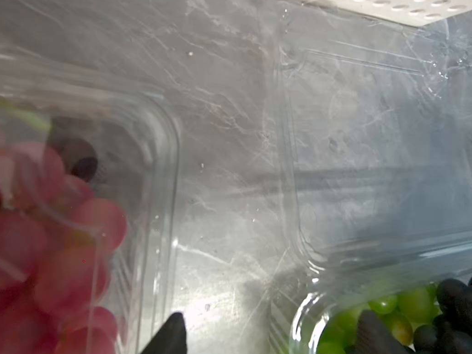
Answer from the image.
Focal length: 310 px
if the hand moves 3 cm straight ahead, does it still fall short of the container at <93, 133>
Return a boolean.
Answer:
True
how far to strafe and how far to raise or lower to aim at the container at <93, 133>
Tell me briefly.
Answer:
Move the gripper 7.8 cm to the left and 3.6 cm up.
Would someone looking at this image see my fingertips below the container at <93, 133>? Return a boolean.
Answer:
True.
